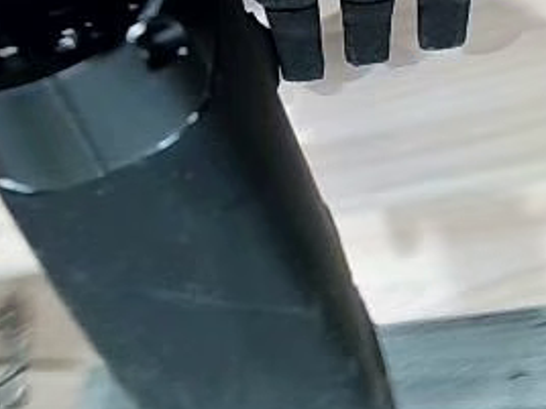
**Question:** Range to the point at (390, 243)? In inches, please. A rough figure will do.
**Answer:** roughly 5 in

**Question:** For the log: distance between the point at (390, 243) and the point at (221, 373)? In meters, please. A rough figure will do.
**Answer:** roughly 0.06 m

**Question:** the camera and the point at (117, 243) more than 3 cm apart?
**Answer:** yes

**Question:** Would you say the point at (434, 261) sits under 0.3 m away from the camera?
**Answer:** yes

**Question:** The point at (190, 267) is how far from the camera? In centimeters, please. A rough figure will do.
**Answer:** roughly 7 cm

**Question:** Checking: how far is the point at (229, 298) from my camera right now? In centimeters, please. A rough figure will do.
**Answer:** roughly 7 cm

